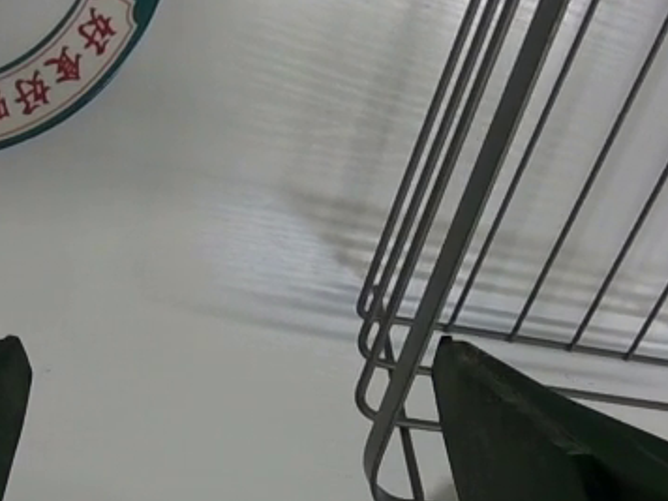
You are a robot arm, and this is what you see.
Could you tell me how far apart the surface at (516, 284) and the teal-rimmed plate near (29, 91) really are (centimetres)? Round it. 22 cm
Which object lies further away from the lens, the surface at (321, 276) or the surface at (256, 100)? the surface at (321, 276)
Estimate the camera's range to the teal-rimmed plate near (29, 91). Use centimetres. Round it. 25 cm
